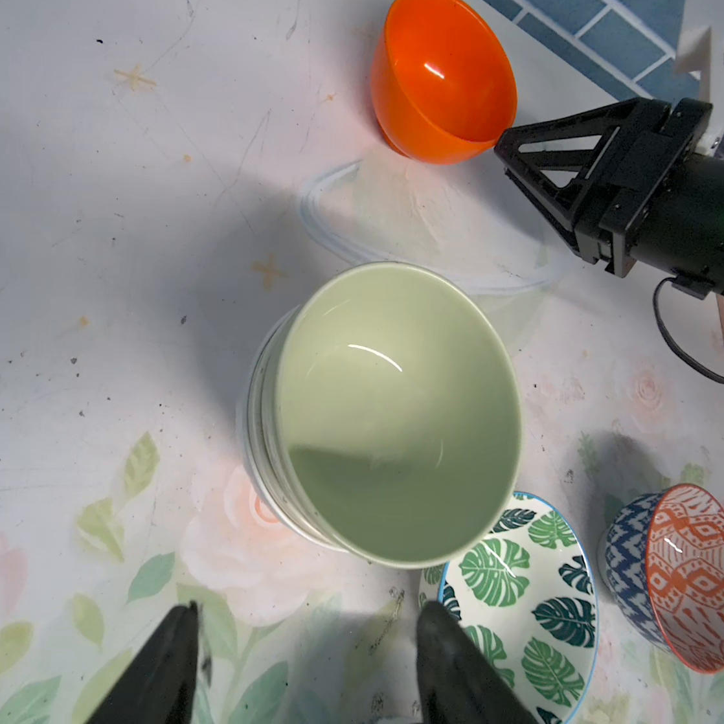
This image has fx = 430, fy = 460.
- the pale green bowl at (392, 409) offset from gripper (L/R): right 4.4 centimeters
- the pale green bowl offset from the fingertips along pointing direction: 12.9 centimeters
